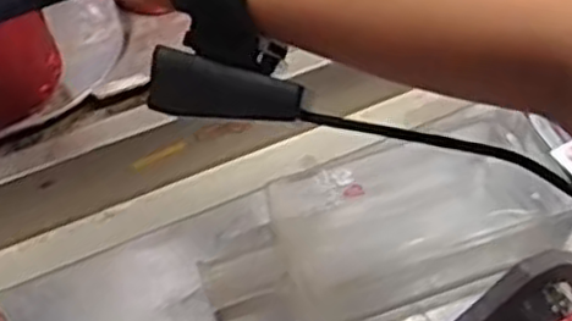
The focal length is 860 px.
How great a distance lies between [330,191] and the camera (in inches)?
20.66

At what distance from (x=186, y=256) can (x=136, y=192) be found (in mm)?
78

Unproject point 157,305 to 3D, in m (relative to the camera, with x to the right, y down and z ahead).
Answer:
(-0.081, 0.091, 0.534)

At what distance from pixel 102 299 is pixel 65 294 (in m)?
0.024

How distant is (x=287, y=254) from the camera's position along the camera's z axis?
1.673 ft

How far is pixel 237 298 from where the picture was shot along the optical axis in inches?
20.23

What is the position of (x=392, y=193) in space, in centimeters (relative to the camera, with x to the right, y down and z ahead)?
(6.6, 2.0, 52.7)

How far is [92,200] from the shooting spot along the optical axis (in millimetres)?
598

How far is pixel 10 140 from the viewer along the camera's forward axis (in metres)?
0.582

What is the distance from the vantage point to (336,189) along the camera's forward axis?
1.723 feet

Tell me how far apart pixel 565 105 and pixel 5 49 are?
37.3 cm

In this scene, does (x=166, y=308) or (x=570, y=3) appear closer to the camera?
(x=570, y=3)

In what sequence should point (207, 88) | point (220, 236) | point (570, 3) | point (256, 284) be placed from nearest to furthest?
point (570, 3) < point (207, 88) < point (256, 284) < point (220, 236)

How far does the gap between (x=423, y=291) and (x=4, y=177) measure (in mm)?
273

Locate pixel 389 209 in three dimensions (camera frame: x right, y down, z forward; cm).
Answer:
(6.3, 3.0, 52.5)

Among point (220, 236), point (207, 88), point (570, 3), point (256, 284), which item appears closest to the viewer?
point (570, 3)

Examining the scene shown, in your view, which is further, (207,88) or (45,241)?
(45,241)

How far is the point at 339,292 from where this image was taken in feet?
1.676

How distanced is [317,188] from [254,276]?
6.6 centimetres

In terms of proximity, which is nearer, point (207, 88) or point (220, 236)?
point (207, 88)

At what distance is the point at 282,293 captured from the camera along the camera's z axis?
0.510 metres

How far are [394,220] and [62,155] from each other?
0.719 ft

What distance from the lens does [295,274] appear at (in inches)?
20.03
